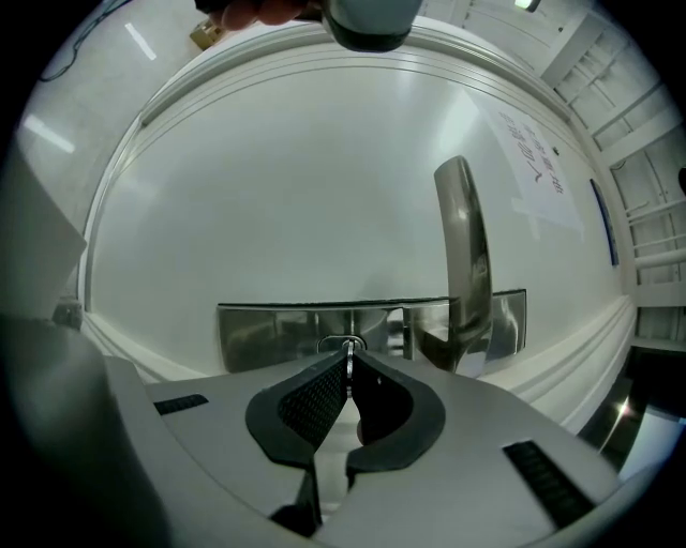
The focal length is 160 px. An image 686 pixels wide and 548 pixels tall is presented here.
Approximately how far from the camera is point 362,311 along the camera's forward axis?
124 millimetres

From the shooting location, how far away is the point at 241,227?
146 millimetres

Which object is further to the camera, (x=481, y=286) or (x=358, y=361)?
(x=358, y=361)

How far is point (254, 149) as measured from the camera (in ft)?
0.522

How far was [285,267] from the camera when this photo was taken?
14.0 cm

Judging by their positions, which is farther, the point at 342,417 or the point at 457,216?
the point at 342,417

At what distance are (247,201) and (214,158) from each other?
4.51 inches

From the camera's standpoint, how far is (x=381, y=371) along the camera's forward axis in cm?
7.2

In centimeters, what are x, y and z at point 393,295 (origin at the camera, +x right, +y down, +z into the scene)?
(4.1, 2.0, 13.3)

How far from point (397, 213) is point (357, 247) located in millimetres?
50

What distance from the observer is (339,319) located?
0.407 ft

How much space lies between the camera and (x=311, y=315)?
12.7cm

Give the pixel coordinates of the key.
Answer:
(347, 346)

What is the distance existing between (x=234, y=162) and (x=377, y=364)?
0.853ft

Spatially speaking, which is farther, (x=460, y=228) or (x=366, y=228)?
(x=366, y=228)

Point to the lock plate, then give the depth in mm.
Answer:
[269, 328], 127 mm

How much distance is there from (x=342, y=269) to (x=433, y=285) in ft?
0.269

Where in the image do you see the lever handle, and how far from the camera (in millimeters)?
[463,256], 75 millimeters

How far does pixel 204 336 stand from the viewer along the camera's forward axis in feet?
0.436

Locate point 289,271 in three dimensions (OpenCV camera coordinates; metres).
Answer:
(-0.049, 0.000, 0.139)
